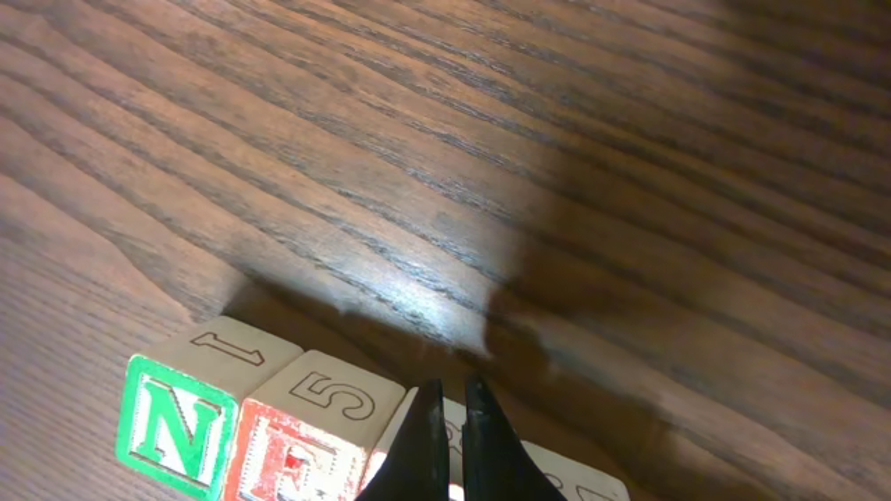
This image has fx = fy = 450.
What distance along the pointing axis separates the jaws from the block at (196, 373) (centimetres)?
~0.9 centimetres
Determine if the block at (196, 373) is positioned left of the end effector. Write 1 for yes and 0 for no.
1
